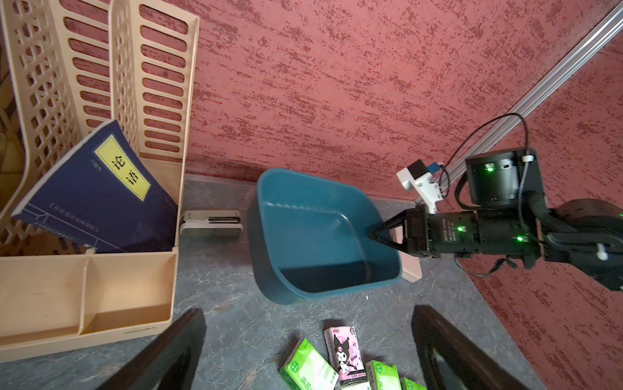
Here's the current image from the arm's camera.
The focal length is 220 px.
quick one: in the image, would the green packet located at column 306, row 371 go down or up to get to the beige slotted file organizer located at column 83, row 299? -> up
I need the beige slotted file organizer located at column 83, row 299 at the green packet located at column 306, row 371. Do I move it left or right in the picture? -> right
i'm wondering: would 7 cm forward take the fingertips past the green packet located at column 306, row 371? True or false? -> false
